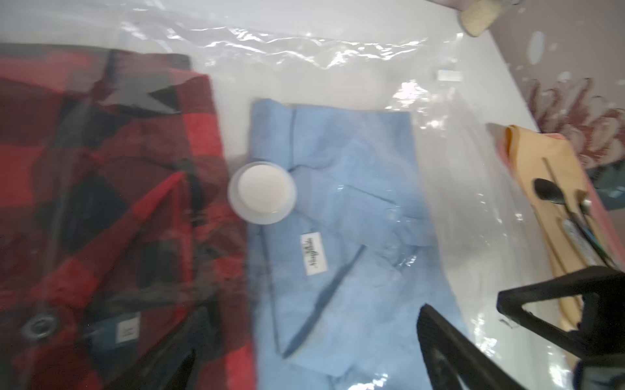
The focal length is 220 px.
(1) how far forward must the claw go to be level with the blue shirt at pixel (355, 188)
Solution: 147 millimeters
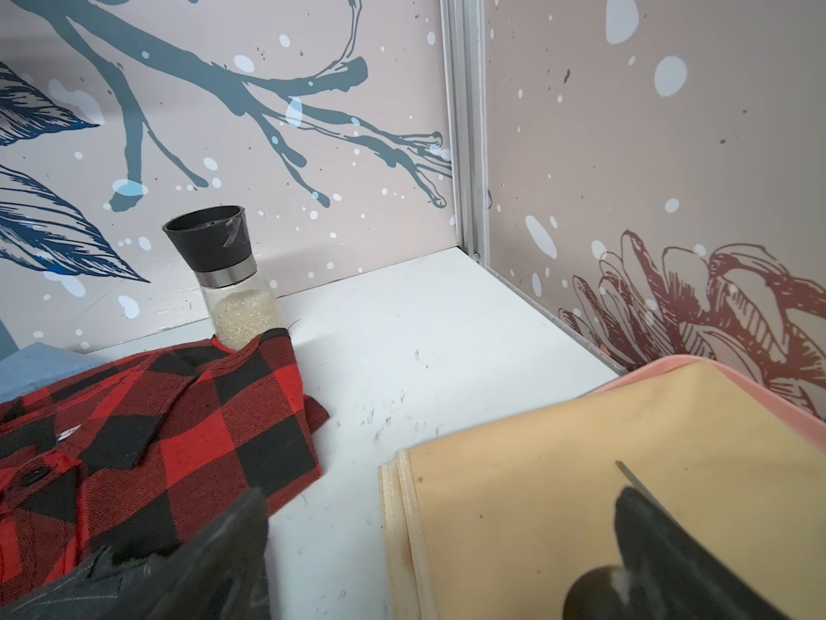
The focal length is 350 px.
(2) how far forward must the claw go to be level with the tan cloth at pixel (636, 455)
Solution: 98 millimeters
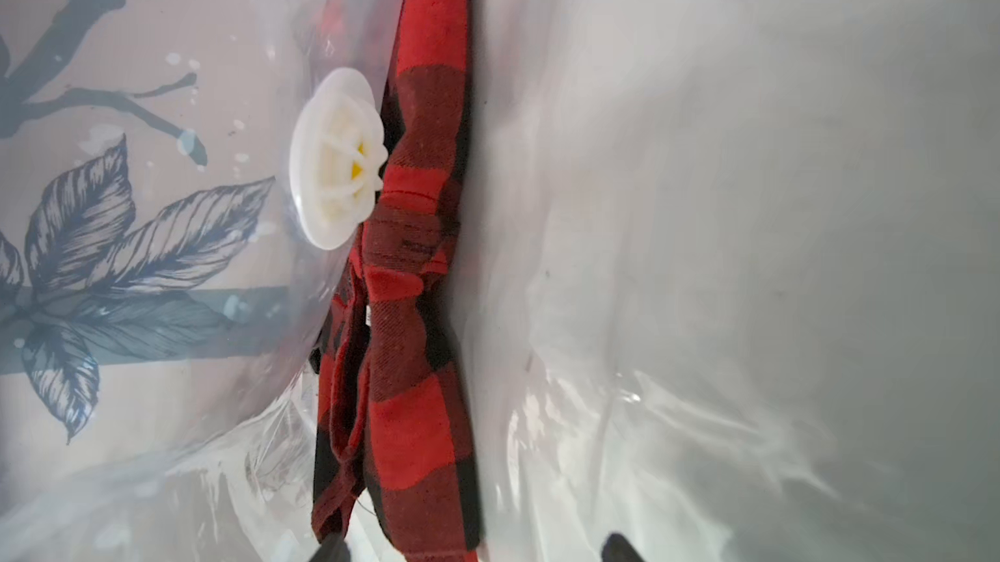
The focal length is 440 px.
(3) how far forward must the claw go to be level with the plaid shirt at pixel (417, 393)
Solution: 104 millimeters
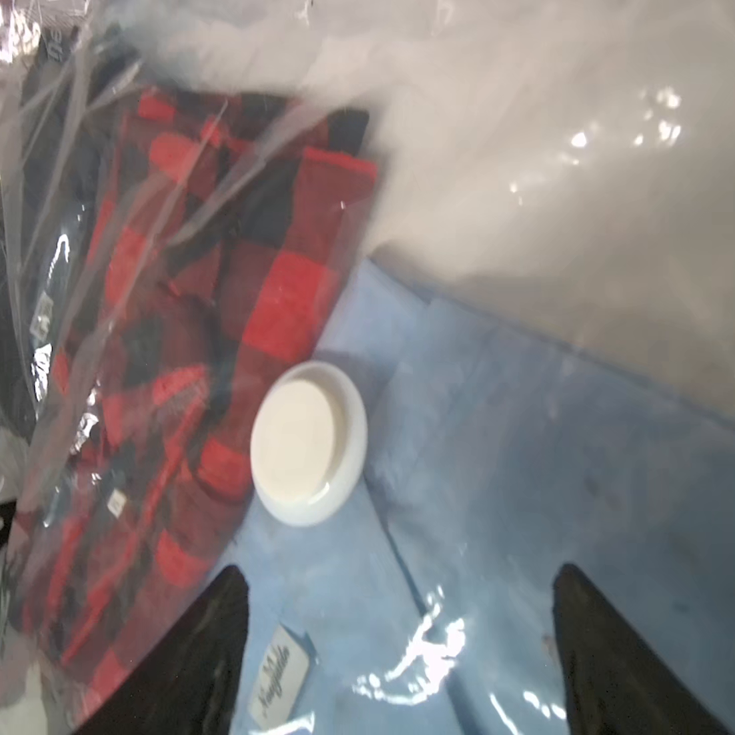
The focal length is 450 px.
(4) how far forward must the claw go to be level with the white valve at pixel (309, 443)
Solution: 57 millimeters
